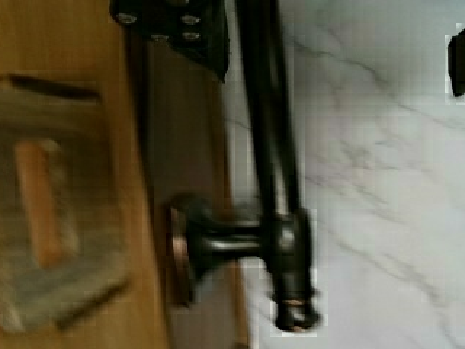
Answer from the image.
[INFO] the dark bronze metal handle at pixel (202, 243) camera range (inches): 8.2
